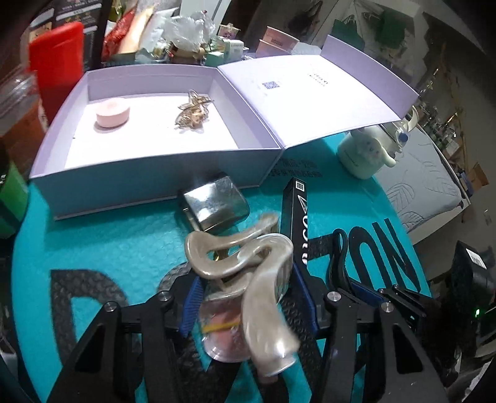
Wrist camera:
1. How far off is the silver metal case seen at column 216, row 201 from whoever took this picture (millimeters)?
144 millimeters
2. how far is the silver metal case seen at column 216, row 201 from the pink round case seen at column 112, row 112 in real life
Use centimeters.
18.2 centimeters
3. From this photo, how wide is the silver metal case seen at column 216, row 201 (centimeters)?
4.8 centimeters
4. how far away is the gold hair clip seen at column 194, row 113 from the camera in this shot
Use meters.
0.216 meters
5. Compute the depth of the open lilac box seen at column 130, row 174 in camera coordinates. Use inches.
4.7 inches
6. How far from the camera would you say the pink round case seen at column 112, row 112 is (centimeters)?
16.7 centimeters
